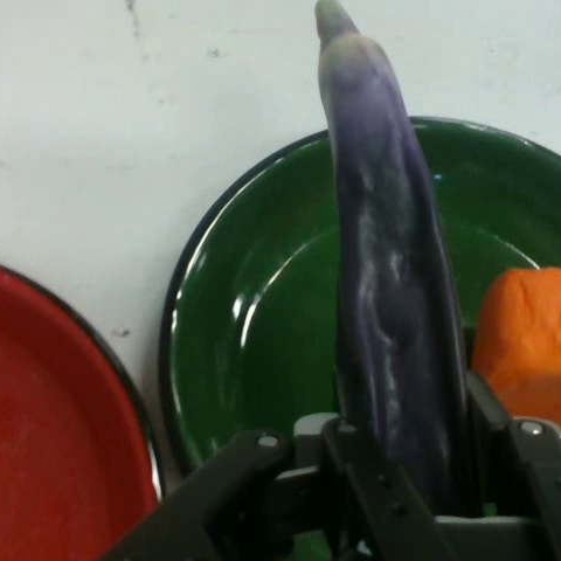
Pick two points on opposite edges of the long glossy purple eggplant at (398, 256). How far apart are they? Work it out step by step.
Real size: about 2.5 cm
Edges: (340, 263), (445, 252)
Size in pixels = sqrt((445 - 340)^2 + (263 - 252)^2) = 106 px
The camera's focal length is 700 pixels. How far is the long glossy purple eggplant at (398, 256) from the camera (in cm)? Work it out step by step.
Distance = focal length * real size / size in pixels = 700 * 2.5 / 106 = 16.5 cm
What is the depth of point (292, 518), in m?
0.135
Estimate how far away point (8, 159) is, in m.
0.344
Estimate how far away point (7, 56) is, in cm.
37.0
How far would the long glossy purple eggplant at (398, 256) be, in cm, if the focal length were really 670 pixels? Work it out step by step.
Distance = focal length * real size / size in pixels = 670 * 2.5 / 106 = 15.8 cm
